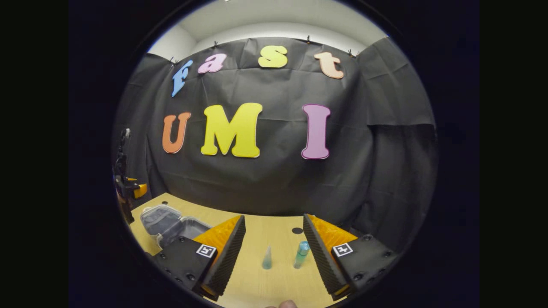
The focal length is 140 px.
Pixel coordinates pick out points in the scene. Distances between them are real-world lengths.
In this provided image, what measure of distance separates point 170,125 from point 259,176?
2.615 ft

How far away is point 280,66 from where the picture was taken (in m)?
0.68

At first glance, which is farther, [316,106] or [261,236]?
[316,106]

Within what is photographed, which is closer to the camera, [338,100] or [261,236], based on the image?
[261,236]

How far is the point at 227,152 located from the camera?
709 millimetres

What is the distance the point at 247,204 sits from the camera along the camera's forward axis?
0.73 meters

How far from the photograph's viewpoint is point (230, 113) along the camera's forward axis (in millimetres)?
705

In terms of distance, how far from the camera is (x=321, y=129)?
2.233 ft

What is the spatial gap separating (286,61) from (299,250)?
1.10m

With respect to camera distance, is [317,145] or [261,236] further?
[317,145]

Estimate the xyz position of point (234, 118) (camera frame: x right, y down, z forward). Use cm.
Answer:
(-23.5, -23.5, 69.3)

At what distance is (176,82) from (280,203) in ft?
4.48

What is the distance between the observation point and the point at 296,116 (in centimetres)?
68.3

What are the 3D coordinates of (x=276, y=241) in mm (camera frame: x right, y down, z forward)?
(-2, 442, 497)

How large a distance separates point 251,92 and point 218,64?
0.46 m

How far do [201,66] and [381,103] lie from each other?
4.556ft

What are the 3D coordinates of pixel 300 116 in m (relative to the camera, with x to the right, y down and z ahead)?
(0.128, -0.242, 0.681)

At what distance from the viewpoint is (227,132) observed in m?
0.70

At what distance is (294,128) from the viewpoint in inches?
26.65

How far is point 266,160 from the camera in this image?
2.279 feet

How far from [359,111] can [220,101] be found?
910mm
